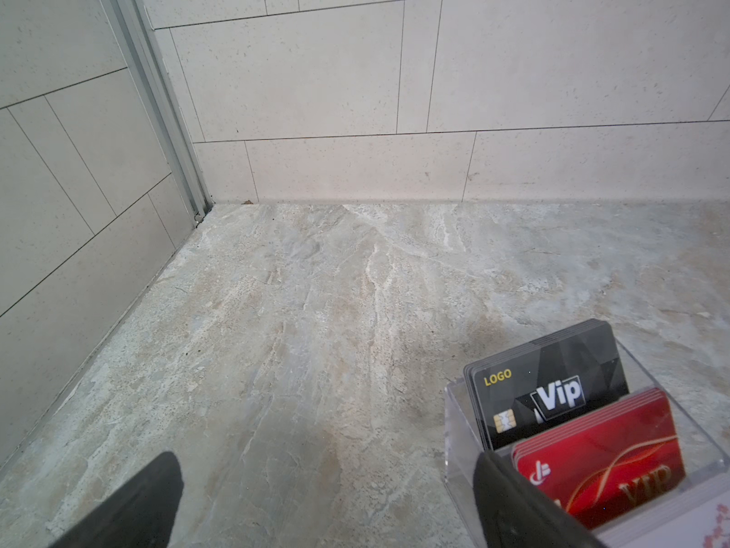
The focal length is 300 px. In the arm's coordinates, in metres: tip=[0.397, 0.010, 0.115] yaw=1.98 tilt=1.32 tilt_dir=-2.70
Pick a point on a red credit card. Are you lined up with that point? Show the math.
Red credit card: pixel (604, 461)
Where the gripper would land if lowered vertically: below the picture
Gap right in the picture ≈ 0.125 m
Gap up in the picture ≈ 0.020 m
Picture right, in the arm's axes = (cos(yaw), sin(yaw)) = (cos(1.98), sin(1.98)) = (-0.398, 0.917)
Picture up, in the arm's axes = (-sin(yaw), cos(yaw)) = (-0.917, -0.398)
Move = gap right × picture right + gap up × picture up = 0.125 × (-0.398, 0.917) + 0.020 × (-0.917, -0.398) = (-0.068, 0.107) m
New position = tip + move = (0.397, 0.010) + (-0.068, 0.107) = (0.329, 0.117) m
Length of the move = √((-0.068)² + 0.107²) = 0.127 m
Lined up (within 0.02 m)? 0.127 ≥ 0.02, so no
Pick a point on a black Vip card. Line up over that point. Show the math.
Black Vip card: pixel (546, 381)
Where the gripper would land if lowered vertically: below the picture
Gap right in the picture ≈ 0.112 m
Gap up in the picture ≈ 0.052 m
Picture right, in the arm's axes = (cos(yaw), sin(yaw)) = (cos(1.98), sin(1.98)) = (-0.398, 0.917)
Picture up, in the arm's axes = (-sin(yaw), cos(yaw)) = (-0.917, -0.398)
Move = gap right × picture right + gap up × picture up = 0.112 × (-0.398, 0.917) + 0.052 × (-0.917, -0.398) = (-0.092, 0.082) m
New position = tip + move = (0.397, 0.010) + (-0.092, 0.082) = (0.305, 0.092) m
Length of the move = √((-0.092)² + 0.082²) = 0.123 m
Lined up before moving (within 0.02 m)? 0.123 ≥ 0.02, so no
